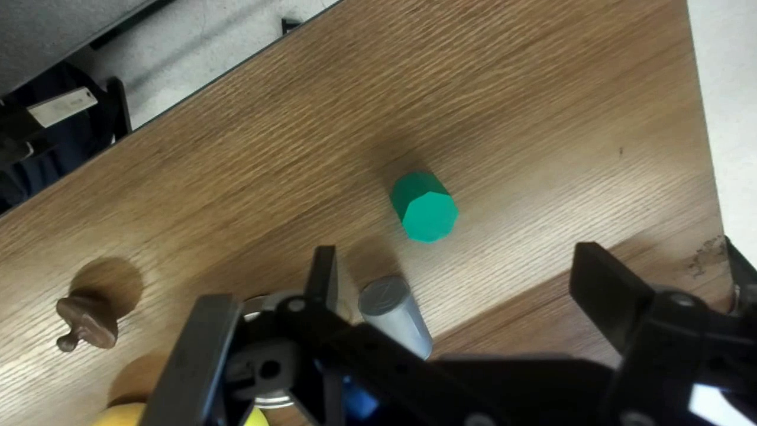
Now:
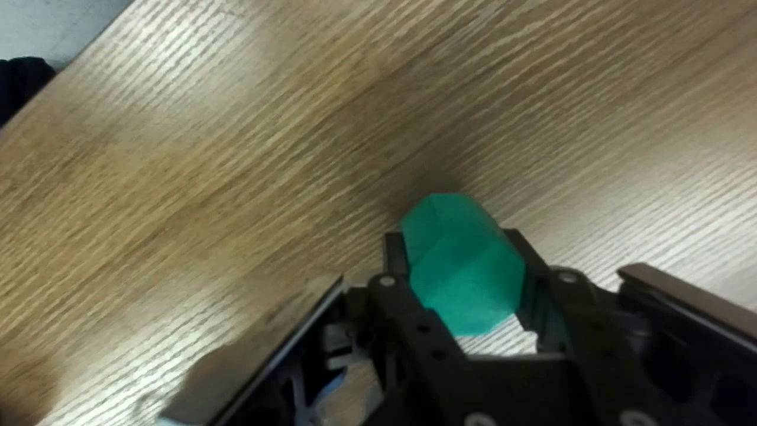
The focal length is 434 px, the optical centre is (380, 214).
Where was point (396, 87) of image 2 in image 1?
[402, 115]
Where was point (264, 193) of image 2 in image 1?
[316, 169]
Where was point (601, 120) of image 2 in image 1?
[510, 145]
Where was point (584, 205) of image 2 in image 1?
[497, 191]
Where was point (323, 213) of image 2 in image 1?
[349, 183]
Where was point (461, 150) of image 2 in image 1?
[433, 154]
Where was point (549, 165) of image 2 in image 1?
[480, 167]
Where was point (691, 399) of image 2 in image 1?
on the gripper
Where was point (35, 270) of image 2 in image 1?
[160, 205]
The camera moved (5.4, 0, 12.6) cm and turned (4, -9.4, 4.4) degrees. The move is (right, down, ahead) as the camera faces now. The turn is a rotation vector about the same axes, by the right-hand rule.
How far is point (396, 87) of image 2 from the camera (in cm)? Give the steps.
Match in image 1: (402, 115)
Lens distortion: small
Corrected for the turn = (402, 115) rotated by (-4, 9.4, -4.4) degrees = (467, 141)
Shift in x = 467 - 396 = 71 px
Pixels from centre = 467 - 380 = 87 px
Depth = (focal length * move right - pixels from centre * move ahead) / shift = (434 * 5.4 - 87 * 12.6) / 71 = (2343.6 - 1096.2) / 71 = 1247.4 / 71 = 17.6 cm
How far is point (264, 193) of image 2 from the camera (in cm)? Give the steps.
Match in image 1: (316, 169)
Lens distortion: small
Corrected for the turn = (316, 169) rotated by (-4, 9.4, -4.4) degrees = (386, 202)
Shift in x = 386 - 264 = 122 px
Pixels from centre = 386 - 380 = 6 px
Depth = (focal length * move right - pixels from centre * move ahead) / shift = (434 * 5.4 - 6 * 12.6) / 122 = (2343.6 - 75.6) / 122 = 2268 / 122 = 18.6 cm
